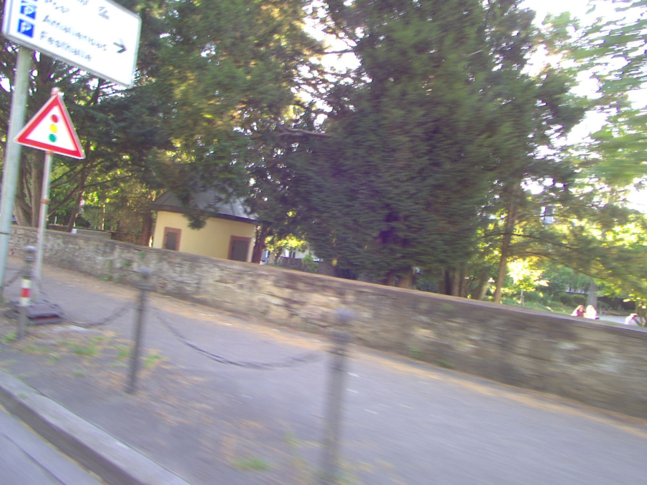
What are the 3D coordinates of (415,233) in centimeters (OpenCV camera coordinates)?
(200, -19, 877)

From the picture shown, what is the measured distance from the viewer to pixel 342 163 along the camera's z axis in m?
8.78

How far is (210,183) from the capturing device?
353 inches

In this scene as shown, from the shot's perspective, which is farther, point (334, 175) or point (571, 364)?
point (334, 175)

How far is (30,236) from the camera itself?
11205 mm

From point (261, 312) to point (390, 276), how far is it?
372 centimetres

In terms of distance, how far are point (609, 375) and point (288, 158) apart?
8.12 m

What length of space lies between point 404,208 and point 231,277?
367cm

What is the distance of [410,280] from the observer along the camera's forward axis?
9.69m

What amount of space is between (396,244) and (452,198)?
5.04 feet

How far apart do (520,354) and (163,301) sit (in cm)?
598

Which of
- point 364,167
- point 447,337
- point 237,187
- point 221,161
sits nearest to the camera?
point 447,337

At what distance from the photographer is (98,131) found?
452 inches

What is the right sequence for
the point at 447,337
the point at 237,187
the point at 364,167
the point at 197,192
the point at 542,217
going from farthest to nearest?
the point at 542,217 > the point at 197,192 > the point at 237,187 > the point at 364,167 > the point at 447,337

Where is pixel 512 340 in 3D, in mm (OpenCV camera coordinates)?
(2254, 1129, 4802)

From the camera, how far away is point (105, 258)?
916 centimetres

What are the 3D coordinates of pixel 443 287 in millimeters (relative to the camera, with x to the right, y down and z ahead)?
(5014, 1807, 16754)

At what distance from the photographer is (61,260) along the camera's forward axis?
10.2 metres

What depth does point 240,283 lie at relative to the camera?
23.0ft

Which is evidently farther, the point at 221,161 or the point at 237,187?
the point at 237,187

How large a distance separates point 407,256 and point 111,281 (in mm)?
6717

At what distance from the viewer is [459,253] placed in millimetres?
8739

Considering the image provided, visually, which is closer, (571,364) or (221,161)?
(571,364)
